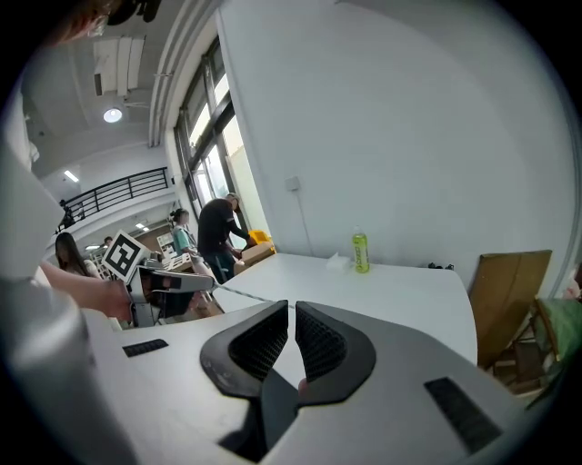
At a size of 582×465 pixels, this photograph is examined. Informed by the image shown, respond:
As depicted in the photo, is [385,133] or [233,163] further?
[233,163]

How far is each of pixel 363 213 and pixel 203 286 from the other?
736mm

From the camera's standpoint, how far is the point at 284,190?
955mm

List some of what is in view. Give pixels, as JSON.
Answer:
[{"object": "straw", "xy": [241, 293]}]

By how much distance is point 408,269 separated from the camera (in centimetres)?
47.1

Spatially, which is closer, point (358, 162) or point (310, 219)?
point (358, 162)

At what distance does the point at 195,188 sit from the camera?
9.492 ft

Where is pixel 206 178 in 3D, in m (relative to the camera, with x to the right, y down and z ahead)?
(-1.622, -1.033, 2.297)

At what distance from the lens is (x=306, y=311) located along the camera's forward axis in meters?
0.088

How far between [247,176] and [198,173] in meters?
2.156

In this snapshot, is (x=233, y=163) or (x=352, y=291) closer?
(x=352, y=291)

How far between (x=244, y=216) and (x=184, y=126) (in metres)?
3.503

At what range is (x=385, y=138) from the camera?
0.480m

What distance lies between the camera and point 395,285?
0.426m

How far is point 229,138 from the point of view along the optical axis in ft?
5.464

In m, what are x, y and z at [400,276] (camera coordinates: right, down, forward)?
(0.438, 0.179, 0.454)

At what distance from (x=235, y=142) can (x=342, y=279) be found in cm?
201.6

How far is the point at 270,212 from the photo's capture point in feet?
3.656
